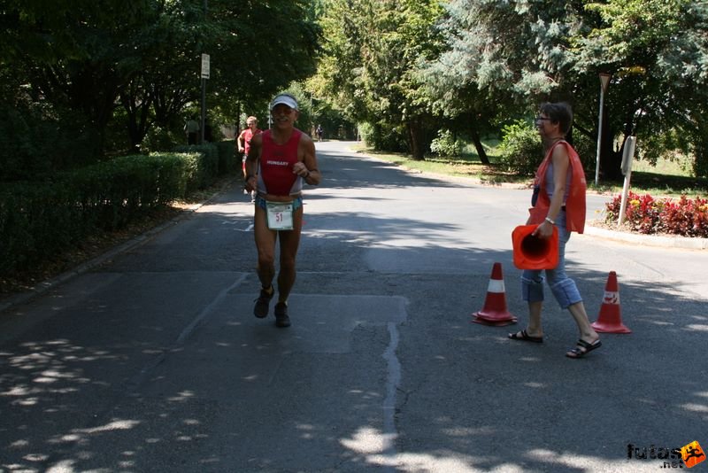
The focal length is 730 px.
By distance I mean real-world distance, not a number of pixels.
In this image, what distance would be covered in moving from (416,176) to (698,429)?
25.2 meters

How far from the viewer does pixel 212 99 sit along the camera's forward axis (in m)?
31.2

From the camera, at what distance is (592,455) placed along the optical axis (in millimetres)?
3791

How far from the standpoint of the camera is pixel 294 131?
6.12 m

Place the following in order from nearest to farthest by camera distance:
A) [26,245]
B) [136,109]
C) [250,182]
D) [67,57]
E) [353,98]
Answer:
[250,182] < [26,245] < [67,57] < [136,109] < [353,98]

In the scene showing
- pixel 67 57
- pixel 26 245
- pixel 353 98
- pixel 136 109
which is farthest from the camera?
pixel 353 98

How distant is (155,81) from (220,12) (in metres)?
4.72

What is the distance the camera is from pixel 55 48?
29.9ft

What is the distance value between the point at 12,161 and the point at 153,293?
38.5 feet

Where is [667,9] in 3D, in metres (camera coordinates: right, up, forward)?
(8.85, 6.40, 20.53)

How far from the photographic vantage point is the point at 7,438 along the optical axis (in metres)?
3.98

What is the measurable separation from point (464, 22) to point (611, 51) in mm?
6389

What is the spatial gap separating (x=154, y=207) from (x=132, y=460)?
9.81 meters

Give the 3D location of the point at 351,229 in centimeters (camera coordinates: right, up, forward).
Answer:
(-4, 11, 1245)

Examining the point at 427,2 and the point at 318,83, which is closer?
the point at 427,2

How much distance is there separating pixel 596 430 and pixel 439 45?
29841 mm

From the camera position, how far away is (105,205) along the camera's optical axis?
10727mm

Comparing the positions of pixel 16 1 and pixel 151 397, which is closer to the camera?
pixel 151 397

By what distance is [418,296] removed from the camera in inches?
299

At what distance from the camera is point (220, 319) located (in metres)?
6.58

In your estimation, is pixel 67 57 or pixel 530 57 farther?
pixel 530 57

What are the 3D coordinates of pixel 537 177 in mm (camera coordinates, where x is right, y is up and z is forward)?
(1428, 458, 5664)

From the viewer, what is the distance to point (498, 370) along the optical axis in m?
5.21
